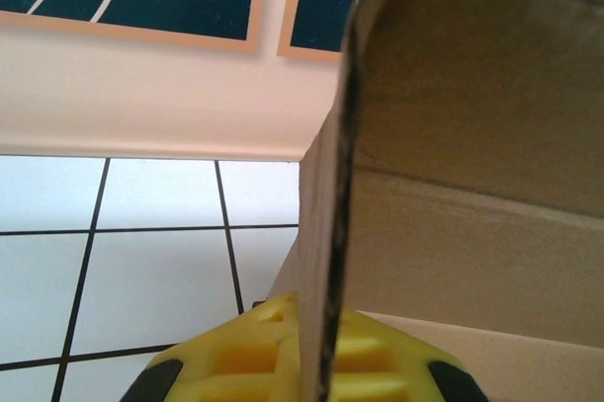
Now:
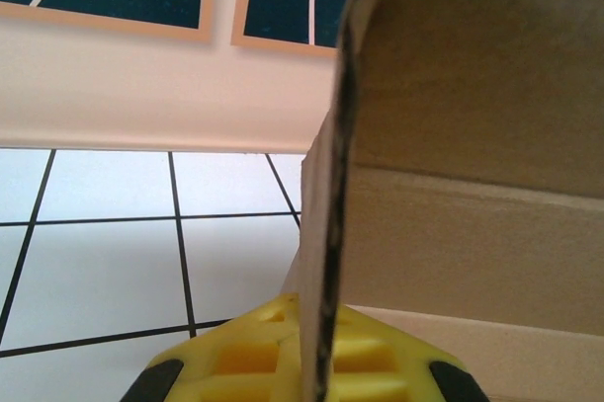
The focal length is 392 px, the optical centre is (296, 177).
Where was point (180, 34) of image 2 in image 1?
[229, 45]
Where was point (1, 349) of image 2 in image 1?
[72, 353]
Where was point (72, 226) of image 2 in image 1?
[129, 235]
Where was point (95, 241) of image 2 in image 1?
[150, 250]
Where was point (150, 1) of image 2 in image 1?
[202, 15]
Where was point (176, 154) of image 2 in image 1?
[222, 163]
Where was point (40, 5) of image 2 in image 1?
[99, 21]
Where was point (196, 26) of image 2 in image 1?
[244, 37]
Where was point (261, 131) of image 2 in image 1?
[304, 140]
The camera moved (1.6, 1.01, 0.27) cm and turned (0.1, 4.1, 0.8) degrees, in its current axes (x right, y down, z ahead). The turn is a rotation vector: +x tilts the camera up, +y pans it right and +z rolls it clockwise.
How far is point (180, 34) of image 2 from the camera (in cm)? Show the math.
In image 1: (229, 45)
Lens distortion: small
Corrected for the turn = (229, 45) rotated by (-0.1, -4.1, -0.8) degrees = (198, 45)
Shift in x = 198 - 180 = 18 px
Pixels from centre = 198 - 296 = -98 px
Depth = (focal length · move right - pixels from centre · move ahead) / shift = (392 · 1.6 - (-98) · 0.27) / 18 = (627.2 - (-26.46)) / 18 = 653.66 / 18 = 36.3 cm
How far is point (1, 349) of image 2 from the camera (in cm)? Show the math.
In image 1: (72, 353)
Lens distortion: small
Corrected for the turn = (72, 353) rotated by (-0.1, -4.1, -0.8) degrees = (36, 365)
Shift in x = 36 - 1 = 35 px
Pixels from centre = 36 - 296 = -260 px
Depth = (focal length · move right - pixels from centre · move ahead) / shift = (392 · 1.6 - (-260) · 0.27) / 35 = (627.2 - (-70.2)) / 35 = 697.4 / 35 = 19.9 cm
